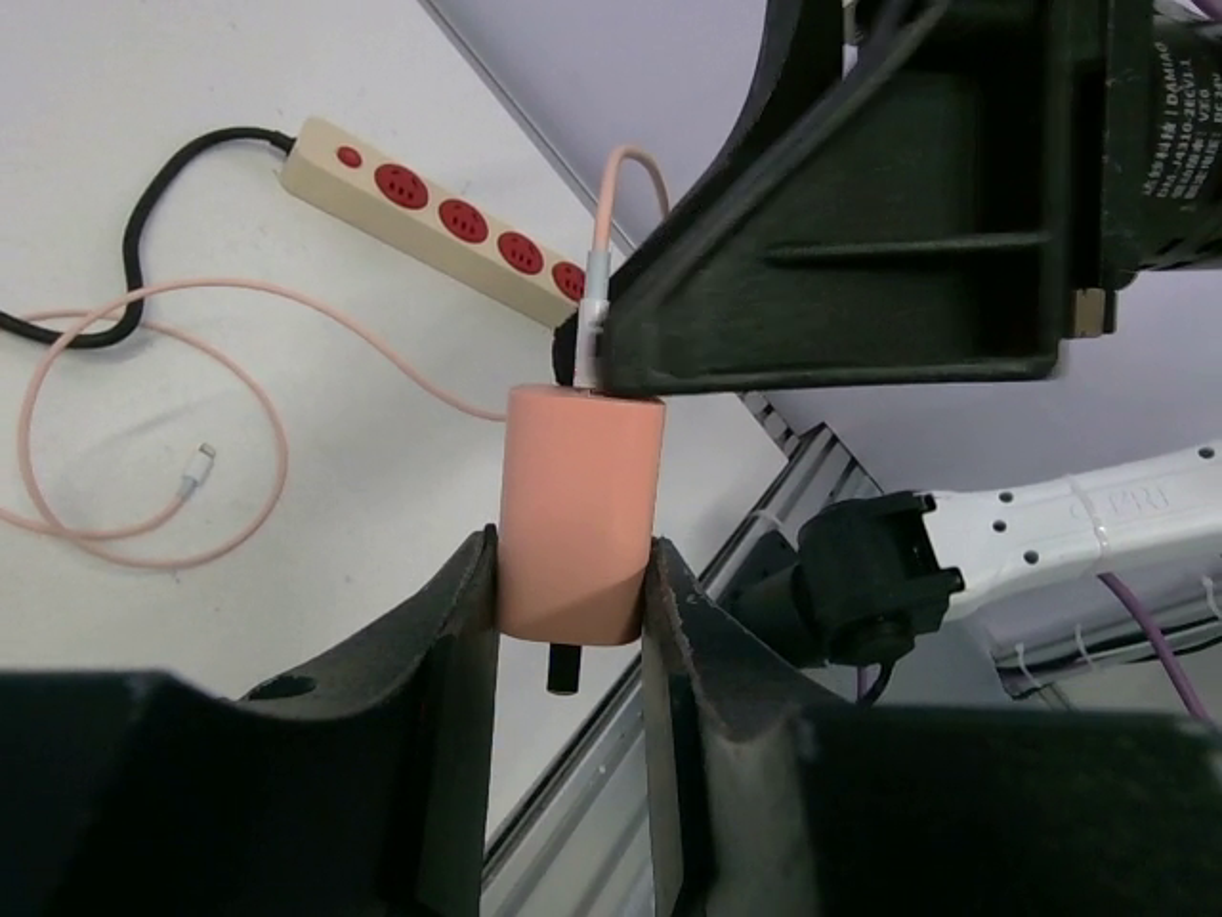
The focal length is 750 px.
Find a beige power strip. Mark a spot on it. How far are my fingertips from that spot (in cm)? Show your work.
Where the fingertips would meet: at (578, 552), depth ≈ 14.9 cm
Beige power strip: at (337, 172), depth ≈ 45.4 cm
Forward = object depth - fingertip depth = 45.4 - 14.9 = 30.5 cm
Right of the fingertips ≈ -16.0 cm
Down from the fingertips ≈ -19.5 cm
Straight-line distance = √(forward² + right² + down²) = √(30.5² + (-16.0)² + (-19.5)²) = 39.6 cm
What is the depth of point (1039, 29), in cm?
12.3
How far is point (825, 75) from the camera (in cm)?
16.9
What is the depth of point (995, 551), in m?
0.39
